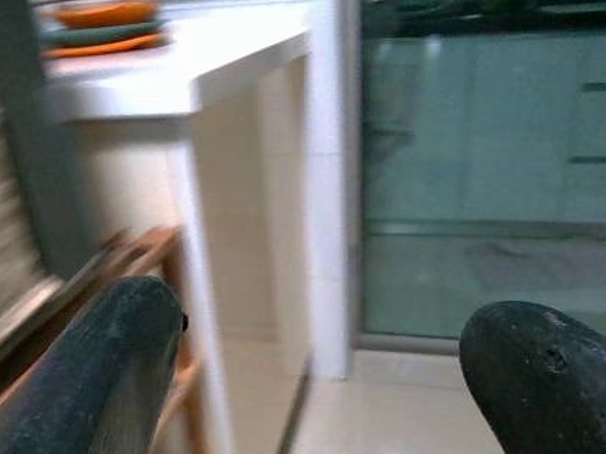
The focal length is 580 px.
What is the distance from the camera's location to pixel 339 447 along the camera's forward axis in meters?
1.05

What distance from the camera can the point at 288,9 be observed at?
0.97 meters

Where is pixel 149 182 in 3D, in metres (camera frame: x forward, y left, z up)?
(0.603, 0.162, 0.046)

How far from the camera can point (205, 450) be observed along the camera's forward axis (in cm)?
72.0

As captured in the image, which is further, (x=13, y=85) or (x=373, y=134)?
(x=373, y=134)

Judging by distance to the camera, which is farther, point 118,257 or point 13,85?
point 118,257

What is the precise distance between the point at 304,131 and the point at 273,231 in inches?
8.51

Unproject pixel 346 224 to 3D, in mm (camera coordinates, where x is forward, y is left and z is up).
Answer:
(1078, -78, 2)

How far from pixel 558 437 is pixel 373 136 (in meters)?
1.07

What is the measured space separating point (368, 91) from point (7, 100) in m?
0.78

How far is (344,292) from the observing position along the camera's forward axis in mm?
1112

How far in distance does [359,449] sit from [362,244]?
0.40 metres

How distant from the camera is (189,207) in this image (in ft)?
1.99

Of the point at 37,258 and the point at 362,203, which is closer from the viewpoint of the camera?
the point at 37,258

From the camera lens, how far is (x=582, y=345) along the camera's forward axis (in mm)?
85

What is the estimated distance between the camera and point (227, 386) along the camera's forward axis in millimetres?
718

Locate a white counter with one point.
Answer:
[199, 65]

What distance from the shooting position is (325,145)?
1027 millimetres
